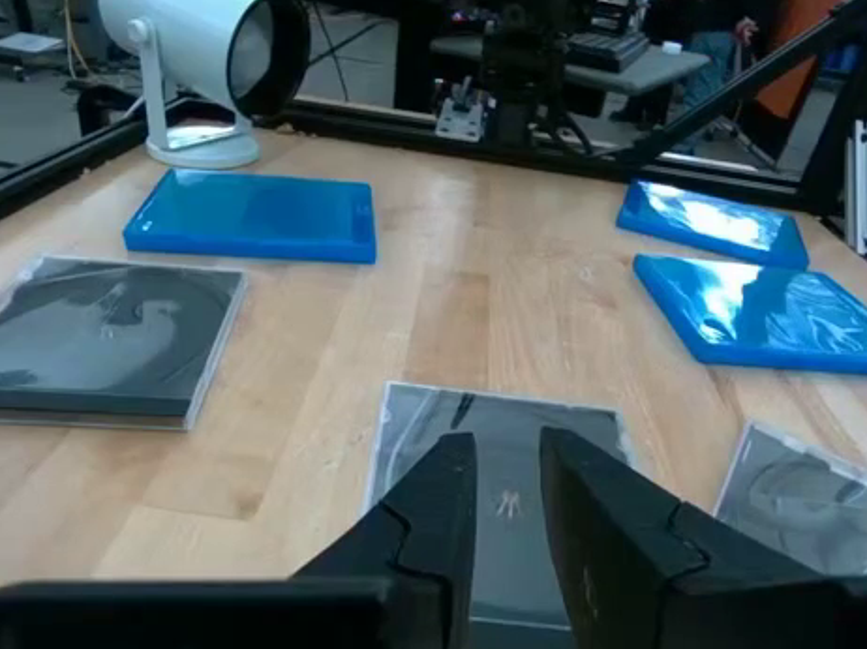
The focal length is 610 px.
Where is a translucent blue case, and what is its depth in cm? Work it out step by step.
Location: (745, 231)
Edges: (623, 201), (804, 246)
Apparent size = √((804 − 623)² + (246 − 201)²) = 187 px
True size ≈ 17.9 cm
Distance = focal length × true size ÷ apparent size = 610 × 17.9 ÷ 187 = 58.4 cm
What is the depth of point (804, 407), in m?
0.367
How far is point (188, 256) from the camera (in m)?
0.428
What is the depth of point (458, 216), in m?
0.550
